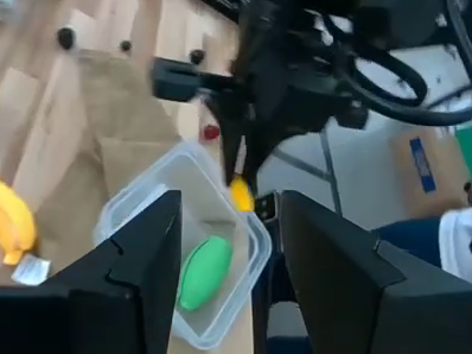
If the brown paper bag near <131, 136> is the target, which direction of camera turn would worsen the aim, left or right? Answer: right
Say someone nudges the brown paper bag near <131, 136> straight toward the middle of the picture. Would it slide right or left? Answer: right
